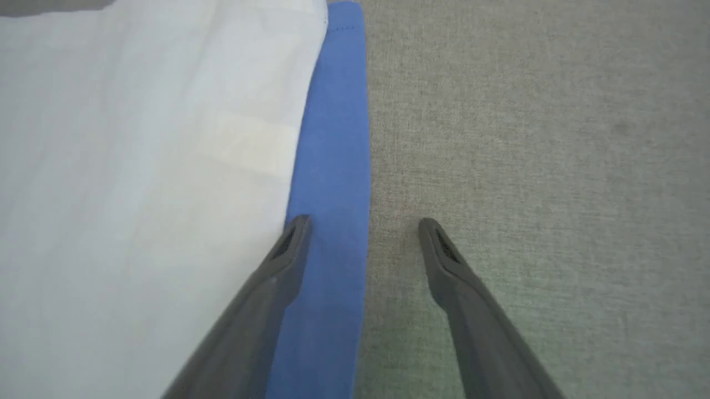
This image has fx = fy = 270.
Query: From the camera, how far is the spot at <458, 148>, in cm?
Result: 10.4 cm
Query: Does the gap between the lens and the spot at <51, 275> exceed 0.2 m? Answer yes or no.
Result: no
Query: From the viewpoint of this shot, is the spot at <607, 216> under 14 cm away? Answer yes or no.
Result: yes
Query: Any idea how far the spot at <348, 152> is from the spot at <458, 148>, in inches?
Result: 1.7 in
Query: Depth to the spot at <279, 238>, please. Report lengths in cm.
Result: 9.1 cm
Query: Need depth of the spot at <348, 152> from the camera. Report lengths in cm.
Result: 10.4 cm
